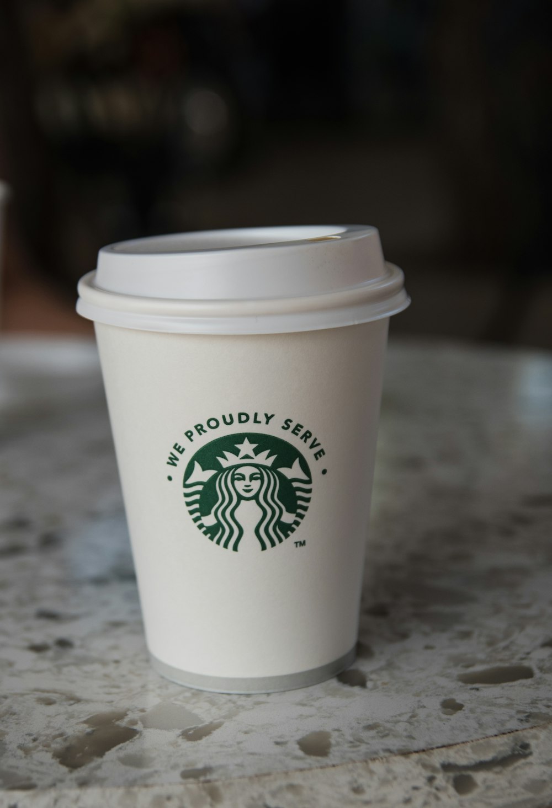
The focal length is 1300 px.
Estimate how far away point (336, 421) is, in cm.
36.6
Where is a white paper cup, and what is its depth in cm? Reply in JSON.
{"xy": [245, 443], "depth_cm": 35.7}
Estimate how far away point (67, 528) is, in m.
0.50
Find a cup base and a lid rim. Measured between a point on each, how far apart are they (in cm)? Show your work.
Cup base: pixel (253, 681), depth ≈ 37.9 cm
Lid rim: pixel (247, 311), depth ≈ 33.9 cm
Gap in the image plane ≈ 10.5 cm
Depth gap = 37.9 − 33.9 = 4.0 cm
Distance = √(gap in the image plane² + depth gap²) = √(10.5² + 4.0²) = 11.2 cm
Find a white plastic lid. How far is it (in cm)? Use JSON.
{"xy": [244, 281], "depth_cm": 34.1}
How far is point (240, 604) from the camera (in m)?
0.38
